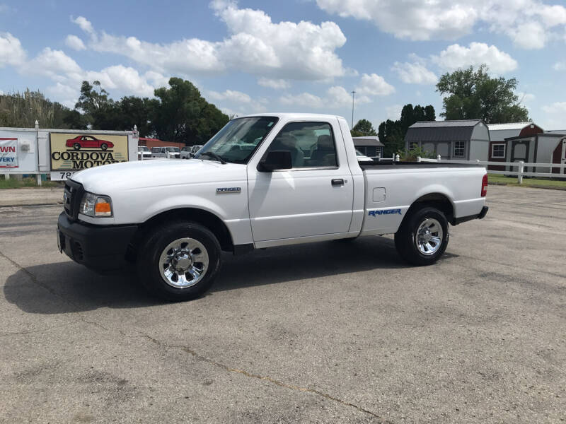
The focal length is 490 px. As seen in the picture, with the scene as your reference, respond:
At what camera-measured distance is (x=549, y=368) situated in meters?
3.60

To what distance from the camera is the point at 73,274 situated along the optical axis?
6.04 metres

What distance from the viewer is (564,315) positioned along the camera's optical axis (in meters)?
4.73

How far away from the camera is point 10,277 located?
5.88m

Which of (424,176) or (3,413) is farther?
(424,176)

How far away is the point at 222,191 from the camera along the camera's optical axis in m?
5.12

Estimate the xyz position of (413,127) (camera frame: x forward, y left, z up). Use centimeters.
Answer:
(4769, -1279, 828)

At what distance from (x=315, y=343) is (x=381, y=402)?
994mm

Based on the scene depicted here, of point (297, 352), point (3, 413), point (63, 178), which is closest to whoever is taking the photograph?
point (3, 413)

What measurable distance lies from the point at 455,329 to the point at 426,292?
1.14 m

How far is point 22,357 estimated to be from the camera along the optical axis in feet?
12.1

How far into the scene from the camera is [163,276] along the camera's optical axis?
4.85 meters

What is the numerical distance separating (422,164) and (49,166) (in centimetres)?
1502

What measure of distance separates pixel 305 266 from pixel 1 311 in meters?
3.59

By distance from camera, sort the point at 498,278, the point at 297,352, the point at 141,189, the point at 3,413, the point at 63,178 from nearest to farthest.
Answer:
the point at 3,413, the point at 297,352, the point at 141,189, the point at 498,278, the point at 63,178

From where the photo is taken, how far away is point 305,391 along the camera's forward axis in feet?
10.6

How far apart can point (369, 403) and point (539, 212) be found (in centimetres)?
1138

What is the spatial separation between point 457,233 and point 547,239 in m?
1.53

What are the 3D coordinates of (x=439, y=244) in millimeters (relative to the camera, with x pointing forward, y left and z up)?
(6711, -2151, -454)

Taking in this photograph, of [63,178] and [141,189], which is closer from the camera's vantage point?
[141,189]

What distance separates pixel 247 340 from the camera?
4066 millimetres

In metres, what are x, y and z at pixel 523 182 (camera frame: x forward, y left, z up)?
(24.50, -12.09, 1.48)

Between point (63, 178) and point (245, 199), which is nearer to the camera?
point (245, 199)
